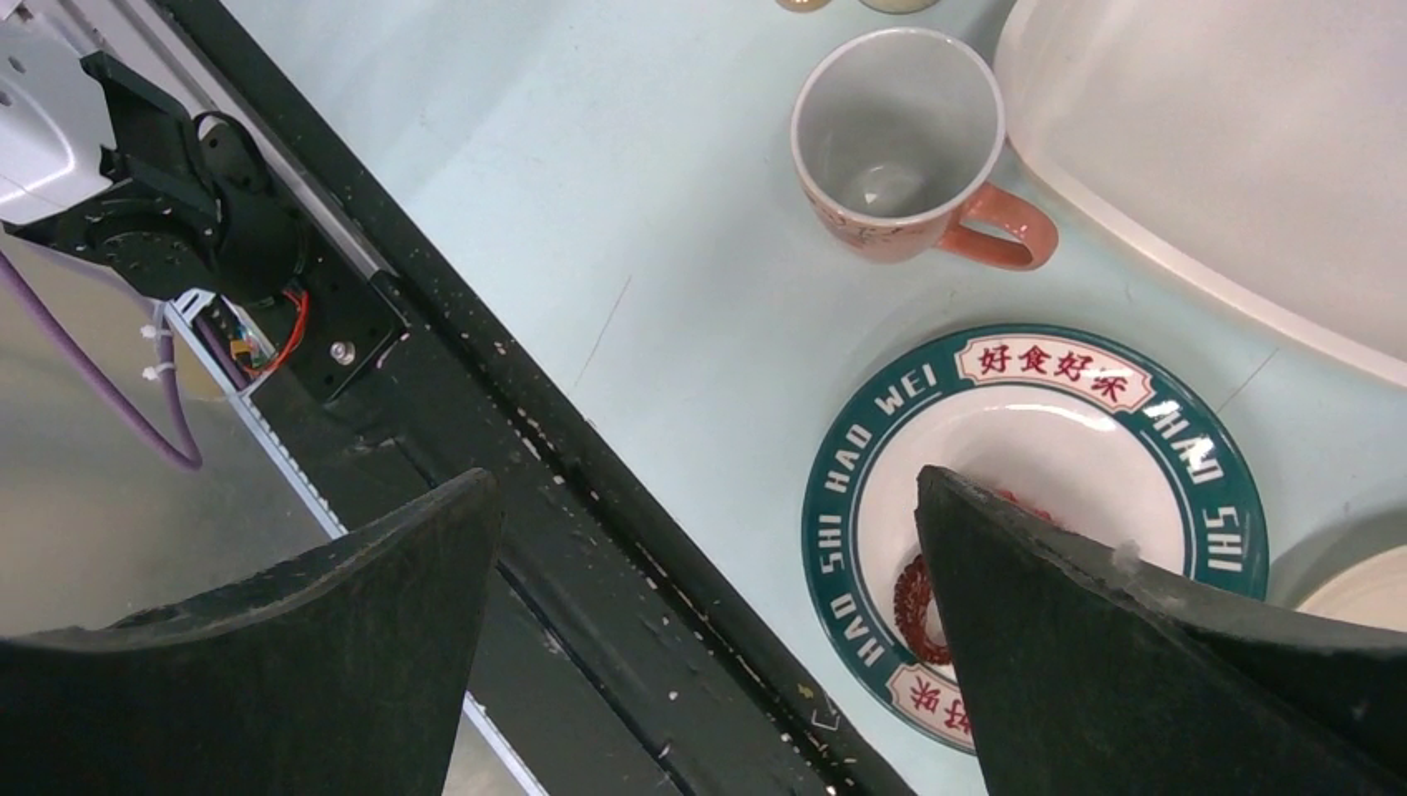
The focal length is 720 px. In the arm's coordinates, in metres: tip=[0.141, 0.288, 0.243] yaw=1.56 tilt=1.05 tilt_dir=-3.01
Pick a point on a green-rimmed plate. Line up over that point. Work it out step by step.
Green-rimmed plate: at (1037, 407)
Going straight down, the gripper lands at: (807, 496)
Error right in the picture ≈ 0.111 m
Error up in the picture ≈ 0.043 m
Picture right, in the arm's axes = (cos(yaw), sin(yaw)) = (cos(1.56), sin(1.56)) = (0.011, 1.000)
Picture up, in the arm's axes = (-sin(yaw), cos(yaw)) = (-1.000, 0.011)
Move = error right * picture right + error up * picture up = 0.111 * (0.011, 1.000) + 0.043 * (-1.000, 0.011) = (-0.042, 0.111) m
Goal = tip + move = (0.141, 0.288) + (-0.042, 0.111) = (0.099, 0.399) m
Distance to move = sqrt((-0.042)^2 + 0.111^2) = 0.119 m
Already lined up (within 0.02 m)? 0.119 >= 0.02, so no
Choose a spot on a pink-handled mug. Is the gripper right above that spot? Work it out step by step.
Pink-handled mug: at (896, 115)
Going straight down, the gripper lands at: (807, 496)
Error right in the picture ≈ 0.048 m
Error up in the picture ≈ 0.172 m
Picture right, in the arm's axes = (cos(yaw), sin(yaw)) = (cos(1.56), sin(1.56)) = (0.011, 1.000)
Picture up, in the arm's axes = (-sin(yaw), cos(yaw)) = (-1.000, 0.011)
Move = error right * picture right + error up * picture up = 0.048 * (0.011, 1.000) + 0.172 * (-1.000, 0.011) = (-0.171, 0.050) m
Goal = tip + move = (0.141, 0.288) + (-0.171, 0.050) = (-0.030, 0.338) m
Distance to move = sqrt((-0.171)^2 + 0.050^2) = 0.178 m
Lined up (within 0.02 m)? 0.178 >= 0.02, so no
